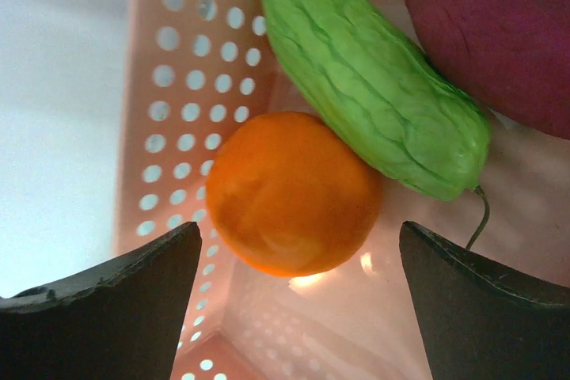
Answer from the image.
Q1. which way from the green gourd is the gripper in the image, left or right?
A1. left

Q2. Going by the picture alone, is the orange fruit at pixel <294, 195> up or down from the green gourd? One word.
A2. down

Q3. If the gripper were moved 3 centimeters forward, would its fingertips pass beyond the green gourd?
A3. yes

